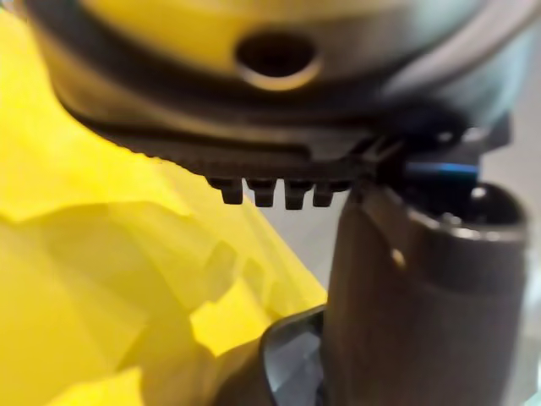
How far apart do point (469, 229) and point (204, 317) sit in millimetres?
141

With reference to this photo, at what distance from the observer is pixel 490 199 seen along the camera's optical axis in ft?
0.179

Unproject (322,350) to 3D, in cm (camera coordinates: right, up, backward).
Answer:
(1.4, -4.4, -8.4)

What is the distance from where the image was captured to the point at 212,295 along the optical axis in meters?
0.167

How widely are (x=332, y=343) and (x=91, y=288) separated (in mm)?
108

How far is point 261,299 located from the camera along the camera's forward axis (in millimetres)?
204

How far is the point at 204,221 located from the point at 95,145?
0.095 m

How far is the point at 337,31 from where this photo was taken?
0.038m

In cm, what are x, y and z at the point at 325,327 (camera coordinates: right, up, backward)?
(1.4, -3.5, -8.2)

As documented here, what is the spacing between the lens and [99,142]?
0.187 m

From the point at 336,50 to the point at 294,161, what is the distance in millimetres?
29

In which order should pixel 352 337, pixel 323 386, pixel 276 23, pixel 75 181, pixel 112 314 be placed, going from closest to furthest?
pixel 276 23, pixel 352 337, pixel 323 386, pixel 112 314, pixel 75 181

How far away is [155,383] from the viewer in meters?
0.103

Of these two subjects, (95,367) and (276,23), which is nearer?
(276,23)

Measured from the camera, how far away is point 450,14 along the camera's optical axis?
36 millimetres

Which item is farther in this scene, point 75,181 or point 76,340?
point 75,181

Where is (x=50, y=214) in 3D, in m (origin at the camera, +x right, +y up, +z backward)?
(-0.112, 0.002, -0.120)

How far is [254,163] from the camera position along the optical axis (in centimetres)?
6.9

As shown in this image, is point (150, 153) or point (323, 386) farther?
point (323, 386)

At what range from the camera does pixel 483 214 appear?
55mm

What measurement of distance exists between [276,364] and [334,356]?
1.25 inches

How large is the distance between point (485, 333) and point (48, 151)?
211 millimetres

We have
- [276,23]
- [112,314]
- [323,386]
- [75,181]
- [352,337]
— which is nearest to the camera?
[276,23]
